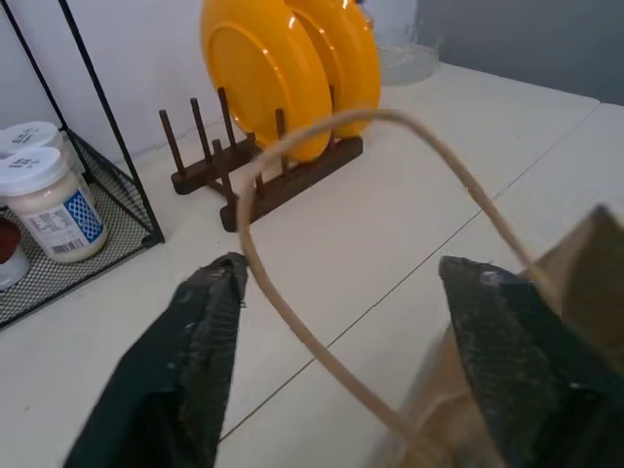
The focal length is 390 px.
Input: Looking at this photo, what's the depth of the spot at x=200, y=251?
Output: ~361 mm.
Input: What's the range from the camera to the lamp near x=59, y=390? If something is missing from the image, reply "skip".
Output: skip
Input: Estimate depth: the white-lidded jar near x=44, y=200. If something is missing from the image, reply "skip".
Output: ~311 mm.
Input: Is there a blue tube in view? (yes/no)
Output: No.
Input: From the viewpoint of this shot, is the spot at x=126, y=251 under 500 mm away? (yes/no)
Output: Yes.
